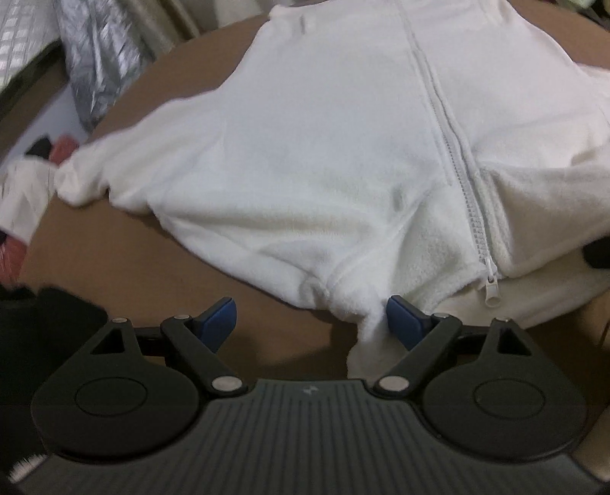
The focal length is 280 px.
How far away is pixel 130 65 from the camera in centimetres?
82.7

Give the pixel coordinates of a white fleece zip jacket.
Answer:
(324, 152)

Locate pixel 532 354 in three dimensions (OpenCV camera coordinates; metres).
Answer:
(0.068, 0.033, 0.064)

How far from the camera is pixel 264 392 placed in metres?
0.061

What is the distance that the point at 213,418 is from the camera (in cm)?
5.1

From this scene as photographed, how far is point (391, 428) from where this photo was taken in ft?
0.161

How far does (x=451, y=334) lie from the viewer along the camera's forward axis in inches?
3.37

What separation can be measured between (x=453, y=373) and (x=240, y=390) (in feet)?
0.177

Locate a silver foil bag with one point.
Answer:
(95,57)

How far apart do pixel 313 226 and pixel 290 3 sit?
0.856 metres

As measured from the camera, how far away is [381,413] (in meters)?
0.054

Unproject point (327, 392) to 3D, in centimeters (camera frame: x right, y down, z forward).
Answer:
(0.4, 3.4, 6.2)

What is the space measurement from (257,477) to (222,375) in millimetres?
33

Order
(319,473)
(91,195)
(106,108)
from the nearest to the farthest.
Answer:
(319,473) < (91,195) < (106,108)

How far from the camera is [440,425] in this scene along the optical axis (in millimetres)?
47

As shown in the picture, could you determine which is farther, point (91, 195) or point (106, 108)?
point (106, 108)

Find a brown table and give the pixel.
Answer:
[114,259]

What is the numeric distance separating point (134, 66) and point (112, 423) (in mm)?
1327

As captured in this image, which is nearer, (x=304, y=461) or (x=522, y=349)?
(x=304, y=461)

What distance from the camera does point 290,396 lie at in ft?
0.198
